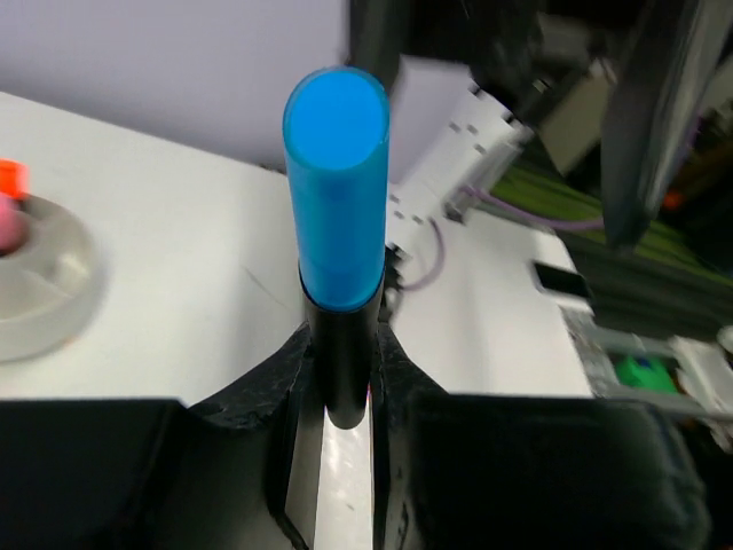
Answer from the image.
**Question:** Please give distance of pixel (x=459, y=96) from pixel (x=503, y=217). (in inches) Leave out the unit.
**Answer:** 13.7

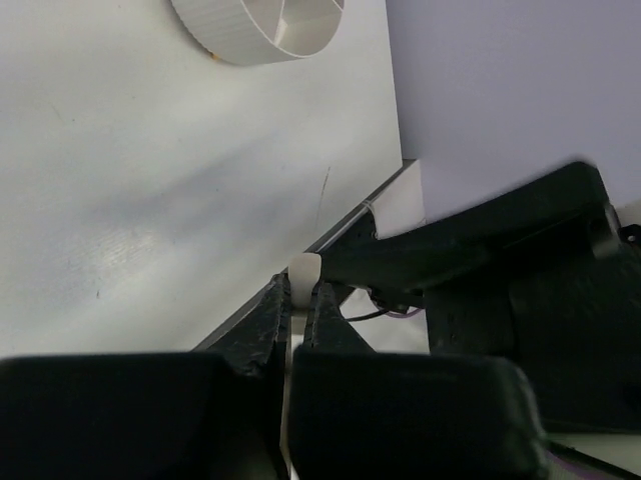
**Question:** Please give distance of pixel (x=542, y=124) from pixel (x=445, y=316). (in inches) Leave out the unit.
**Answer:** 21.2

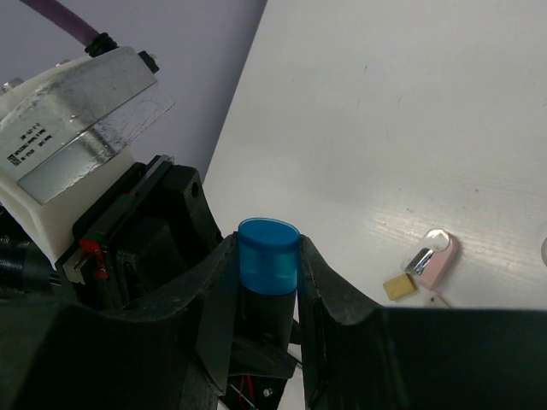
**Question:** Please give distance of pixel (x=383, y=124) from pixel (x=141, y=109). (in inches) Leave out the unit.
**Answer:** 16.0

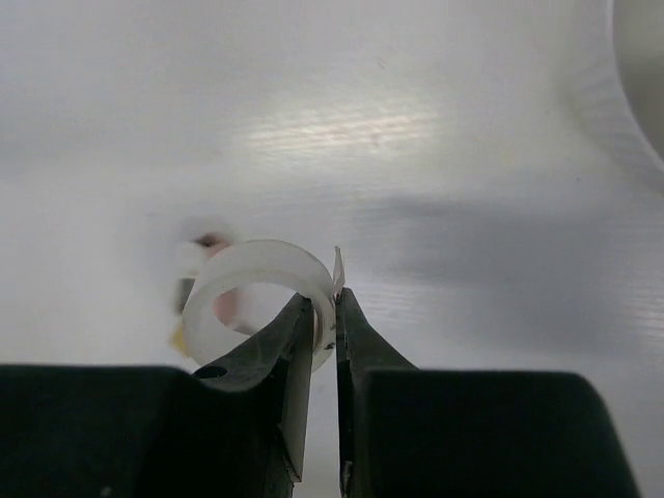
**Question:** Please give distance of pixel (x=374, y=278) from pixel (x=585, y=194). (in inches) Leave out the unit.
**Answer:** 4.7

